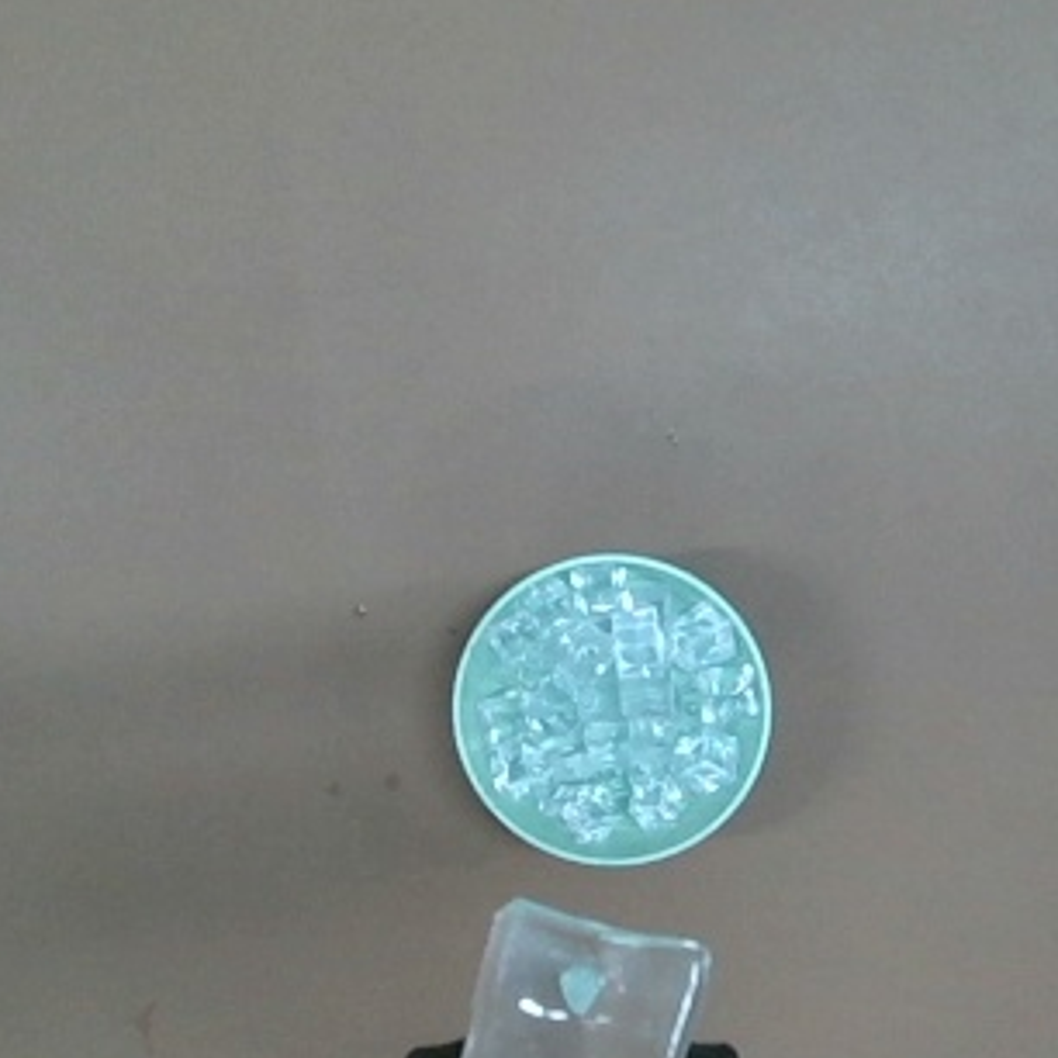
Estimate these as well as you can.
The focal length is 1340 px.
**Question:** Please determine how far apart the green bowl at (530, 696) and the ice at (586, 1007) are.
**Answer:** 41.5 centimeters

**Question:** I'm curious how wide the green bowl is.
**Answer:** 13.6 centimeters

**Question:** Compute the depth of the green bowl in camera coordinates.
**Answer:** 57.8 centimeters

